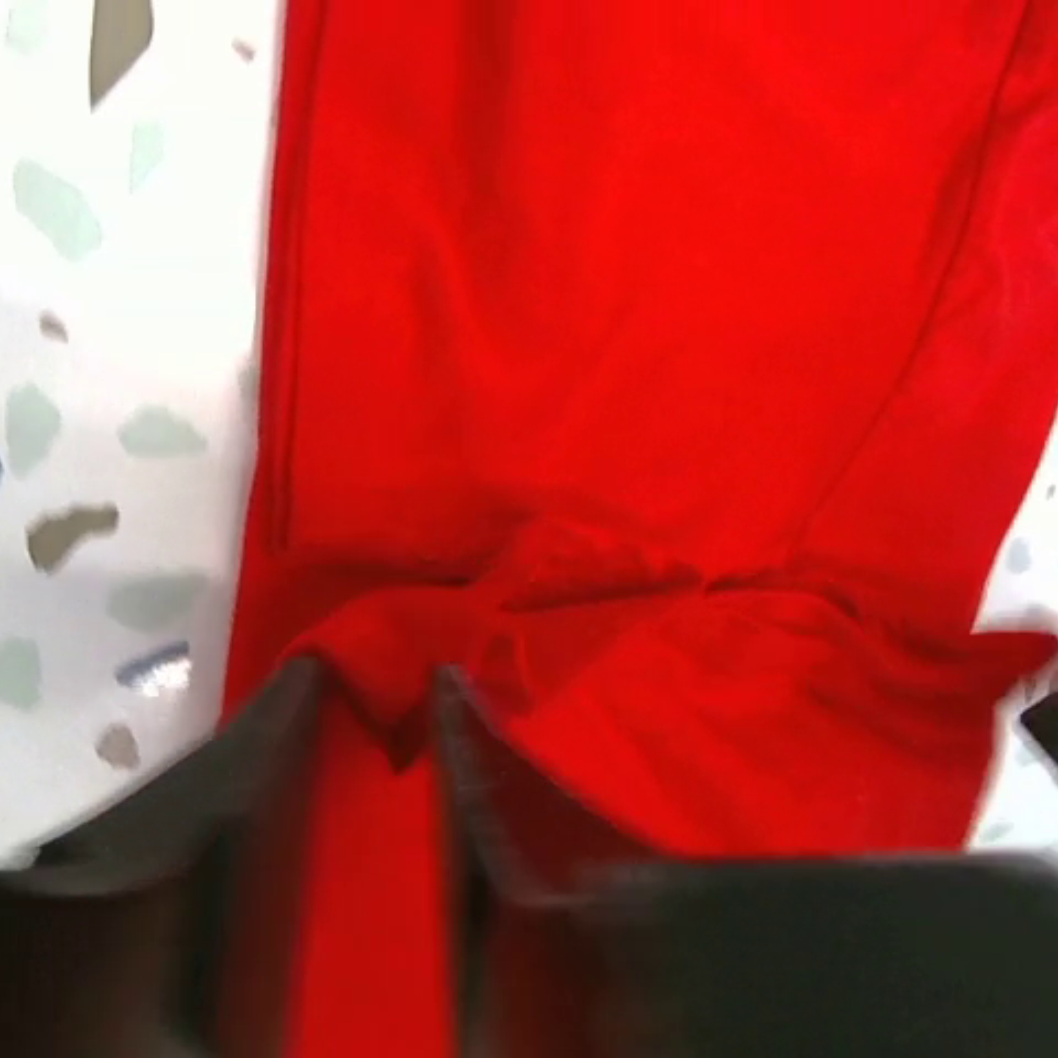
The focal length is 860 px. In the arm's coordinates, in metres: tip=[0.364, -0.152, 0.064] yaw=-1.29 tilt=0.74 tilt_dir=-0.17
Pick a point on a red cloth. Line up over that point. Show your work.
Red cloth: pixel (673, 307)
Spot straight below the gripper: (303, 610)
Error right in the picture ≈ 0.094 m
Error up in the picture ≈ 0.067 m
Picture right, in the arm's axes = (cos(yaw), sin(yaw)) = (cos(-1.29), sin(-1.29)) = (0.277, -0.961)
Picture up, in the arm's axes = (-sin(yaw), cos(yaw)) = (0.961, 0.277)
Move = error right × picture right + error up × picture up = 0.094 × (0.277, -0.961) + 0.067 × (0.961, 0.277) = (0.090, -0.072) m
Target = tip + move = (0.364, -0.152) + (0.090, -0.072) = (0.454, -0.224) m
Distance to move = √(0.090² + (-0.072)²) = 0.115 m
Lined up to begin with (within 0.02 m)? 0.115 ≥ 0.02, so no
